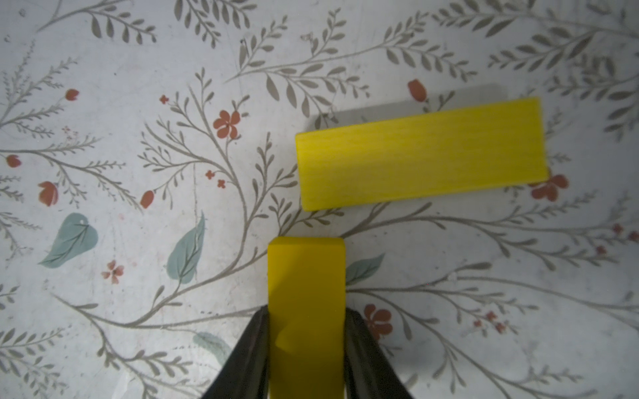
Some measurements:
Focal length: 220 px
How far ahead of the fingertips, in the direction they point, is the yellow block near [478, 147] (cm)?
1.8 cm from the fingertips.
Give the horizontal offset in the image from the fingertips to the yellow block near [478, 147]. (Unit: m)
My estimate is 0.060 m right.
